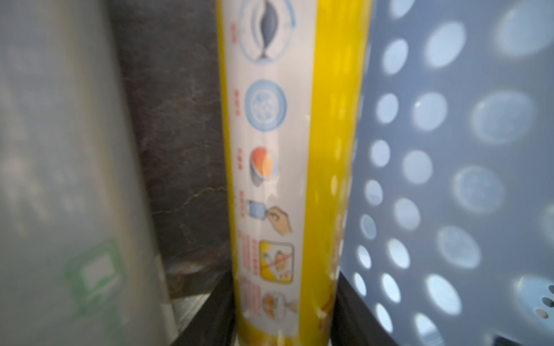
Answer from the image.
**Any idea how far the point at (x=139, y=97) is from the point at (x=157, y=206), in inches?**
From the point at (x=139, y=97) to the point at (x=157, y=206) it is 1.5 inches.

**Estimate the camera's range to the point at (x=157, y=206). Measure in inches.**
The estimated depth of the point at (x=157, y=206) from the camera is 3.0 inches.

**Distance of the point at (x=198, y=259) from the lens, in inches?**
The point at (x=198, y=259) appears at a camera distance of 3.5 inches.

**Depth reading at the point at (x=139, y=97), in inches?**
The distance between the camera and the point at (x=139, y=97) comes out to 2.5 inches.

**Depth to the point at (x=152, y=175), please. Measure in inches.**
Along the camera's viewing axis, the point at (x=152, y=175) is 2.8 inches out.

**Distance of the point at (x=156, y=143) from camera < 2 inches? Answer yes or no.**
No

